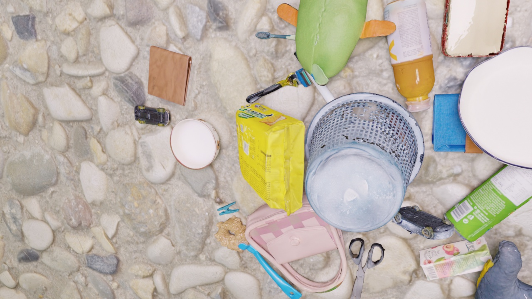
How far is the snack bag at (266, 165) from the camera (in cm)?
72.0
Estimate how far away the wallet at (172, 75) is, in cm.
85.4
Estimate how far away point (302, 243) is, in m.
0.776
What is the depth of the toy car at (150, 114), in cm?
88.4
